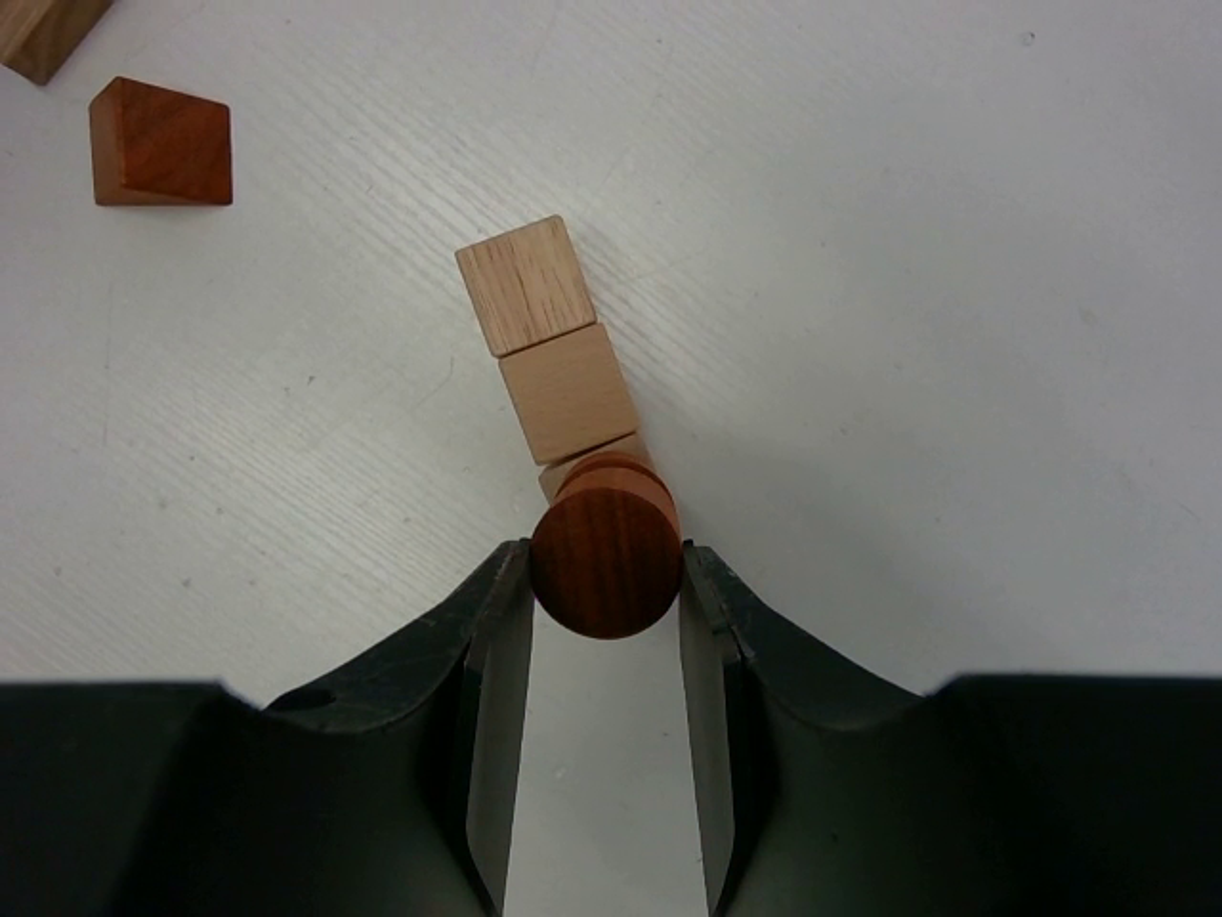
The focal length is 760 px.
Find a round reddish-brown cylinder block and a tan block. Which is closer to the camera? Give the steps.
Round reddish-brown cylinder block: at (604, 545), depth ≈ 14.0 cm
Tan block: at (524, 277), depth ≈ 19.5 cm
Compare the depths: 14.0 < 19.5
Closer to the camera: round reddish-brown cylinder block
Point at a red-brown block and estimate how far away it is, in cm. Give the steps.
Location: (159, 138)
Opposite edges: (161, 88), (161, 205)
Span in pixels = 205 - 88 = 117 px
True span ≈ 3.1 cm
Distance from the camera = focal length × true span / span in pixels = 760 × 3.1 / 117 = 20.1 cm
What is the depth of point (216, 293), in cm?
22.3
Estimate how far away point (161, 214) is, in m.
0.221
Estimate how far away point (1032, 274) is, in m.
0.225
